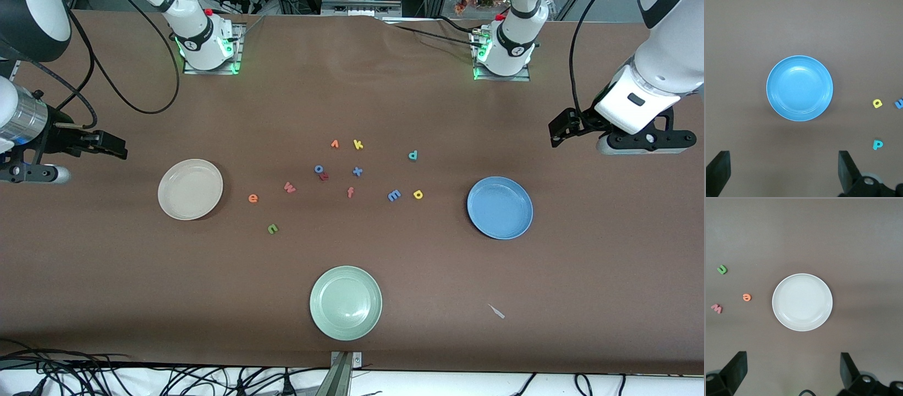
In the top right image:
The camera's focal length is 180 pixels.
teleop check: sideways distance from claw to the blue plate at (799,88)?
Right 0.7 in.
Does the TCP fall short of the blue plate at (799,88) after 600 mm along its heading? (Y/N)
N.
